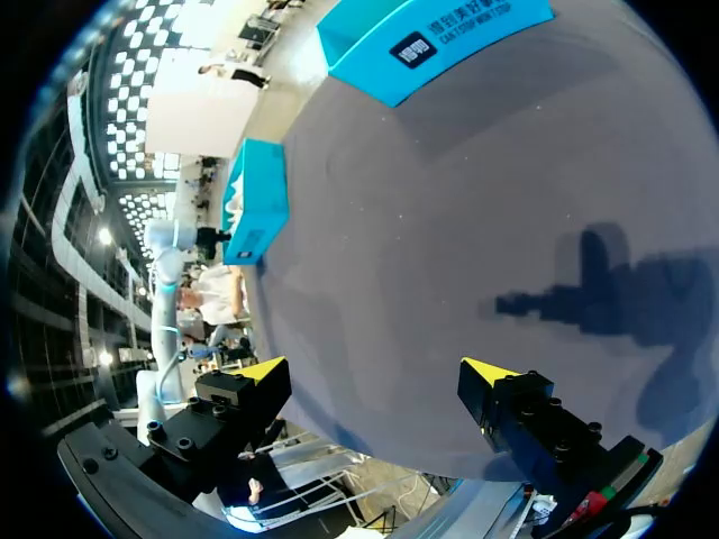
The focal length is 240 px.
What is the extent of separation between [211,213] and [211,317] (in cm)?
672.7

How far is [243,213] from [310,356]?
0.408 meters

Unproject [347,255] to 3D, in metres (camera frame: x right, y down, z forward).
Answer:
(-0.052, -0.039, 0.441)

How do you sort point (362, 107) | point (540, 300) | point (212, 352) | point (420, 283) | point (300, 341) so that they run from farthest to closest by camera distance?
1. point (212, 352)
2. point (300, 341)
3. point (362, 107)
4. point (420, 283)
5. point (540, 300)

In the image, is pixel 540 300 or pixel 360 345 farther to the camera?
pixel 360 345

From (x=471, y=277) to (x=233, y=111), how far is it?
21.186 feet

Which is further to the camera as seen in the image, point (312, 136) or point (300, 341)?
point (300, 341)

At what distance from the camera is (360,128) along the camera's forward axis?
402 millimetres

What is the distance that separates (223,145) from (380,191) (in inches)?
273.71

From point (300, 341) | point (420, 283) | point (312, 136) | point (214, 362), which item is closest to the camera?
point (420, 283)

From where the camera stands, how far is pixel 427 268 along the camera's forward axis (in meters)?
0.321

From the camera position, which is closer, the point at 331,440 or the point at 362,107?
the point at 362,107

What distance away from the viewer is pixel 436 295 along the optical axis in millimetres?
313

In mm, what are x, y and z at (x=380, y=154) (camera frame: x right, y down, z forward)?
(9, -210, 369)

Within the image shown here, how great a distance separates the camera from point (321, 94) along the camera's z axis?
0.504 metres

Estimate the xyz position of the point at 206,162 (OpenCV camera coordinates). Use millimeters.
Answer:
(-5644, -3802, 5706)

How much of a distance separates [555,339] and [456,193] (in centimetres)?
21.7

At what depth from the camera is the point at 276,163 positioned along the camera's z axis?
0.632 m

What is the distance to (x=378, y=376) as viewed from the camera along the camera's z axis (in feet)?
1.314

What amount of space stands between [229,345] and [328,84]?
164.65 inches

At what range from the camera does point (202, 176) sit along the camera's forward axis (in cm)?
590.0

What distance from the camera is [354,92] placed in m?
0.409

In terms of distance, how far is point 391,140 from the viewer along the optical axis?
0.350 metres
